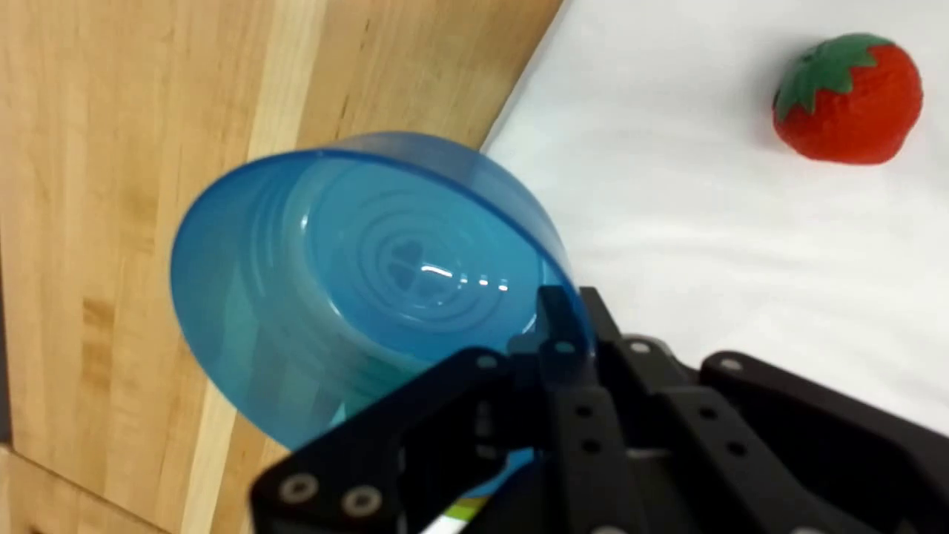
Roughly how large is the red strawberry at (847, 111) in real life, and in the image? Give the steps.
Actual span ~ 4.7 cm
Endpoints: (847, 35), (847, 162)
Span in the image = 162 - 35 = 127 px
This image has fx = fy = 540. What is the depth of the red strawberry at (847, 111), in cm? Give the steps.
Depth = focal length * actual span / span in the image = 540 * 4.7 / 127 = 20.0 cm
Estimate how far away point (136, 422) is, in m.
0.43
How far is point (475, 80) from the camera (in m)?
0.26
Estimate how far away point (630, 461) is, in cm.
8.6
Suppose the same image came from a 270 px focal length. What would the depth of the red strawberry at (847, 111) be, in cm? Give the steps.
Depth = focal length * actual span / span in the image = 270 * 4.7 / 127 = 10.0 cm
